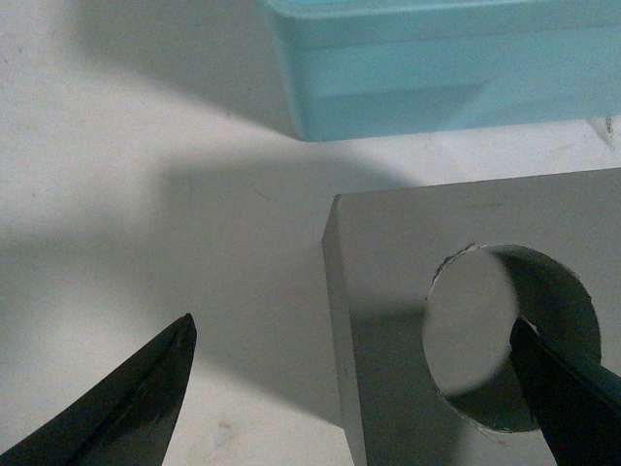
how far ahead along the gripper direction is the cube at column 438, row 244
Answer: 0.017 metres
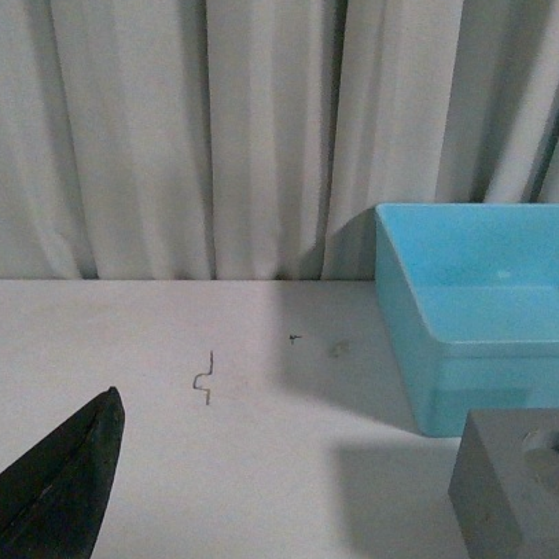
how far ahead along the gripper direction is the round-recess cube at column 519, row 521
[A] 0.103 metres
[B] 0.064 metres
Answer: A
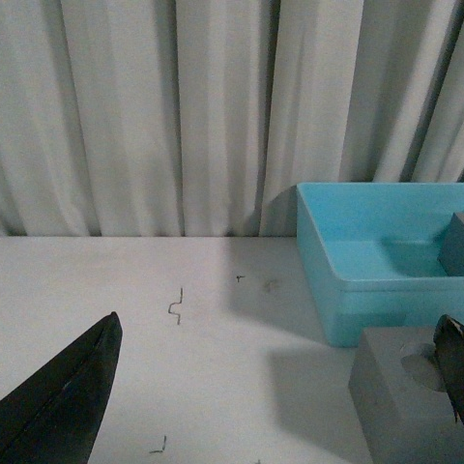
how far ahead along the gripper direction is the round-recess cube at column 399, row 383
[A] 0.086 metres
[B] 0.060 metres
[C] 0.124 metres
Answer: C
